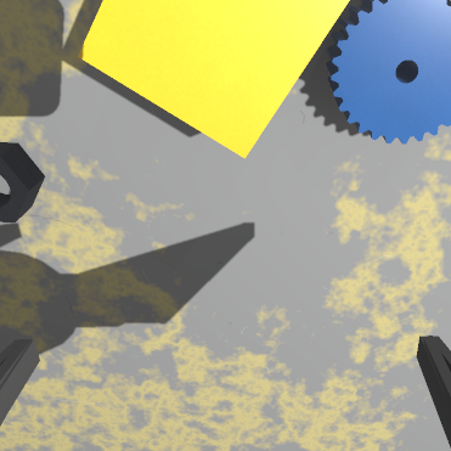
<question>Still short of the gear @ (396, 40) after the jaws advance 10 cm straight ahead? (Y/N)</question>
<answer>N</answer>
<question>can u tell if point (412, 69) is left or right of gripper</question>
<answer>right</answer>
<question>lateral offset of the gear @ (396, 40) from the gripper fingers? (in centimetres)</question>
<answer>4.5 to the right</answer>
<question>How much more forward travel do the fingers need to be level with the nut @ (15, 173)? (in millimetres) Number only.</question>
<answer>80</answer>
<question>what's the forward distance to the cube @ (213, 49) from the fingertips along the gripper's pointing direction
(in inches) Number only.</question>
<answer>1.7</answer>
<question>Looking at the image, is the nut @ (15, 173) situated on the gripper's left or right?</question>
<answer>left</answer>
